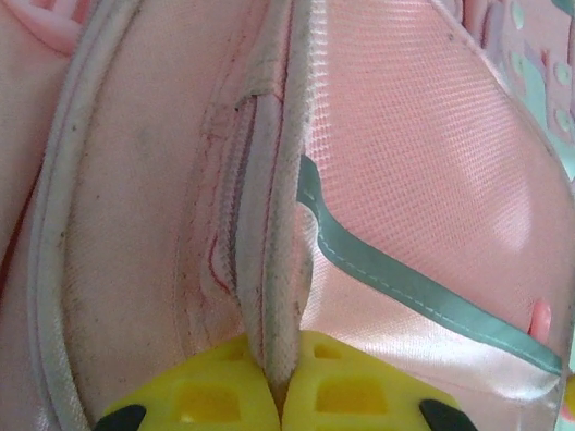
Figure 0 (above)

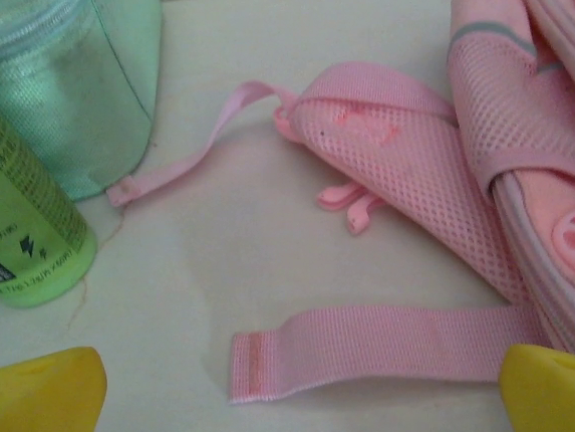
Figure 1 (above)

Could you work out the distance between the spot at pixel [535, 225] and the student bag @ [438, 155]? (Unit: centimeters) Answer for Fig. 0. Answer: about 8.2 centimeters
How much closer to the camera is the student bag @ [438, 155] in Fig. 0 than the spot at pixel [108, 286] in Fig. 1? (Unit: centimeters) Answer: 4.4 centimeters
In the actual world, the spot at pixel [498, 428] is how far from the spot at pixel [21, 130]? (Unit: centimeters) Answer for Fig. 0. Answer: about 19.7 centimeters
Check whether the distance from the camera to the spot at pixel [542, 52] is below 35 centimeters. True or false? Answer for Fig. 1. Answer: true
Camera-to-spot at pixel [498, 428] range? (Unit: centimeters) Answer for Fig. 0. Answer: about 17.7 centimeters
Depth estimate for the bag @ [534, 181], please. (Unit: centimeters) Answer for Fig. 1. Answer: about 13.5 centimeters
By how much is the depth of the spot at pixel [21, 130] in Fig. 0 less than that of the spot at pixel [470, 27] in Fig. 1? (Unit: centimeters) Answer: 9.5 centimeters
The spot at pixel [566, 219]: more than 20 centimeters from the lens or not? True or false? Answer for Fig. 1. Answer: false
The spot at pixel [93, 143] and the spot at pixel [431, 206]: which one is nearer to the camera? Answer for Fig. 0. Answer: the spot at pixel [93, 143]
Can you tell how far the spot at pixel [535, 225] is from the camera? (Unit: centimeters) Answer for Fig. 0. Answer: about 18.7 centimeters
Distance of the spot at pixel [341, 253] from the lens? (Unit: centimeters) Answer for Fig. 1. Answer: about 17.8 centimeters
